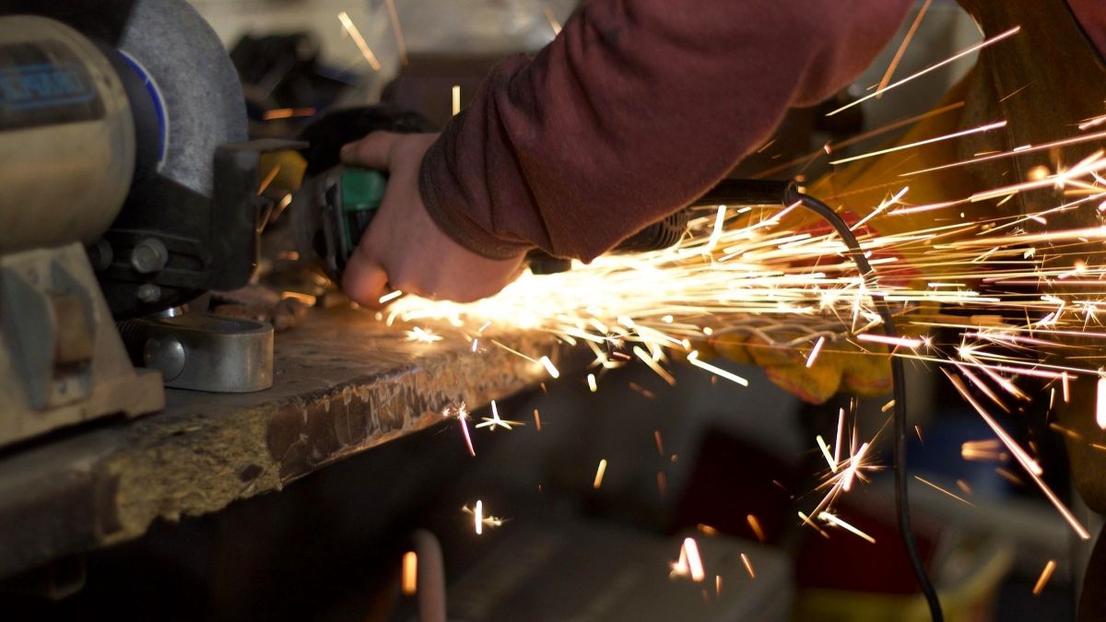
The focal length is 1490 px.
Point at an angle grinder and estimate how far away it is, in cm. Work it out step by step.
Position in the image: (361, 196)
Endpoints: (299, 189), (773, 203)
Size in pixels = √((773 - 299)² + (203 - 189)²) = 474 px
Actual size ≈ 29.4 cm
Distance from the camera = focal length × actual size / size in pixels = 1490 × 29.4 / 474 = 92.4 cm
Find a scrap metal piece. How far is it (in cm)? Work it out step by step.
Position in the image: (205, 351)
Endpoints: (123, 337), (272, 361)
Size in pixels = √((272 - 123)² + (361 - 337)²) = 151 px
Actual size ≈ 7.7 cm
Distance from the camera = focal length × actual size / size in pixels = 1490 × 7.7 / 151 = 76.0 cm
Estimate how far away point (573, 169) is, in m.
0.777
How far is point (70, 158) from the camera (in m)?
0.684
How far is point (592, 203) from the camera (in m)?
0.788
